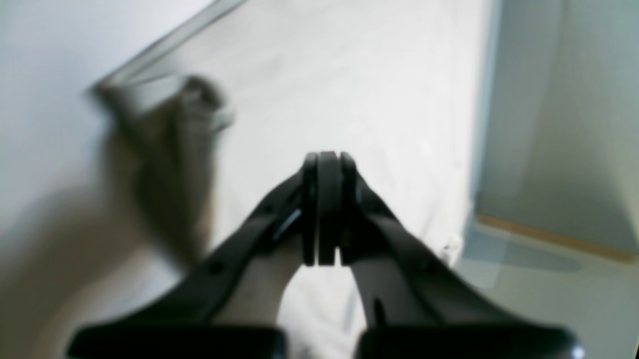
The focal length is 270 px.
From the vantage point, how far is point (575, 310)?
0.652 m

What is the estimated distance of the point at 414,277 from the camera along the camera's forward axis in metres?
0.061

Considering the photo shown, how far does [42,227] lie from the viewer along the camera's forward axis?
10.3 centimetres

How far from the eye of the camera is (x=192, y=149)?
14.1 cm

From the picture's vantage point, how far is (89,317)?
0.121m

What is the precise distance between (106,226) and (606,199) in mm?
903

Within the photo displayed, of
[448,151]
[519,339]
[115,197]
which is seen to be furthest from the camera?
[448,151]

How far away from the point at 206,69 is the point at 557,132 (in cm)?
75.0

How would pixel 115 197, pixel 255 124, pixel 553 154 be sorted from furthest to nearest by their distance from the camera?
pixel 553 154 > pixel 255 124 > pixel 115 197

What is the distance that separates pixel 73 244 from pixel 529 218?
3.127ft

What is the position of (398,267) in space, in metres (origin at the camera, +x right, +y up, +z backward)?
(0.018, -0.021, -0.066)

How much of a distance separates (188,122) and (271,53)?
6.6cm

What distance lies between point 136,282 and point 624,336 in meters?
0.931

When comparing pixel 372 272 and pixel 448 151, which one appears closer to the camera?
pixel 372 272

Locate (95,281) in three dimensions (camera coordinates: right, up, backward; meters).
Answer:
(-0.103, -0.044, -0.120)

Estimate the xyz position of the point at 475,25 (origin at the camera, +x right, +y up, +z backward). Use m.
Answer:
(0.249, 0.261, -0.447)

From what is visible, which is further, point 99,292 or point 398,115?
point 398,115

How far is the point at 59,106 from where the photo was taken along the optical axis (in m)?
0.100

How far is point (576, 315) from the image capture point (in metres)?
0.645

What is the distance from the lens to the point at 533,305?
69.4 cm

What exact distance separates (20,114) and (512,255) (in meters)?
0.986

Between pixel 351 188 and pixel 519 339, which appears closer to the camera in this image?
pixel 519 339

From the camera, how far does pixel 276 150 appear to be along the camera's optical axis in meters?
0.181
